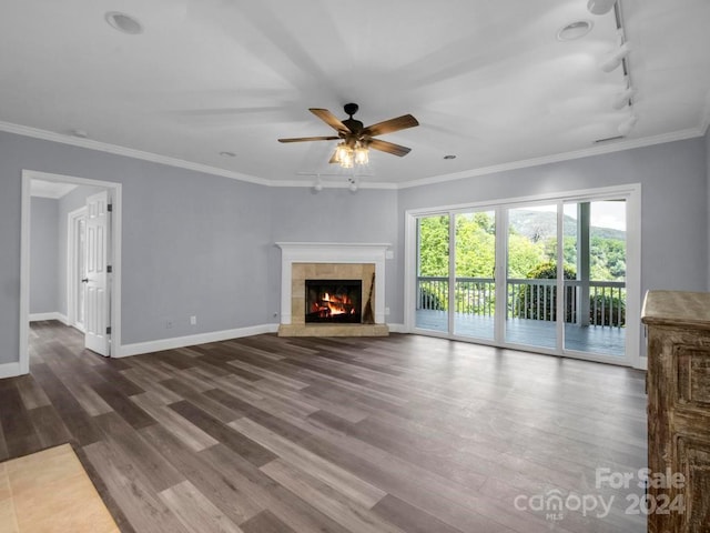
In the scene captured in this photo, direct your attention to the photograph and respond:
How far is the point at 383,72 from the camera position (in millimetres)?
2648

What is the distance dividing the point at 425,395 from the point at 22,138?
5.12 metres

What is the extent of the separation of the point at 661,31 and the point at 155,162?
5.42 metres

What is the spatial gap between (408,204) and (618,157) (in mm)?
2968

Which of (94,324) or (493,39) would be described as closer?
(493,39)

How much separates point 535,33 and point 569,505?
276 centimetres

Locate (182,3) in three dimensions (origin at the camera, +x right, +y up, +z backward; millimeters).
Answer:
(-992, 1508, -1962)

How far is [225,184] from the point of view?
556cm

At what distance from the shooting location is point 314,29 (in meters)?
2.18

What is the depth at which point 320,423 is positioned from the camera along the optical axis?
2.63 m

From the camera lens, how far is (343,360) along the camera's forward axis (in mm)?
4359

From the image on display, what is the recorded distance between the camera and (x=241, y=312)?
5.77 meters

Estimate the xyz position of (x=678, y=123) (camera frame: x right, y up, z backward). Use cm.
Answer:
(340, 150, -359)

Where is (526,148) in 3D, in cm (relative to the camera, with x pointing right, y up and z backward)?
(218, 150, -434)

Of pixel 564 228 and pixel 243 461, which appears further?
pixel 564 228

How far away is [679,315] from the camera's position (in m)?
1.02

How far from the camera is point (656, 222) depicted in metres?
3.98

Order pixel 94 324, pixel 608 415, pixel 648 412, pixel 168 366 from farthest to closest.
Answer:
1. pixel 94 324
2. pixel 168 366
3. pixel 608 415
4. pixel 648 412

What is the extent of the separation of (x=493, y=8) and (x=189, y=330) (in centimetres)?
518

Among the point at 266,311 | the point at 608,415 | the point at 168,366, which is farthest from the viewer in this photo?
the point at 266,311

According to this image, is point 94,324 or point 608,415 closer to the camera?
point 608,415

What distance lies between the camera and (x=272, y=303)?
611cm

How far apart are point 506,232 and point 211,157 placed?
4465 mm
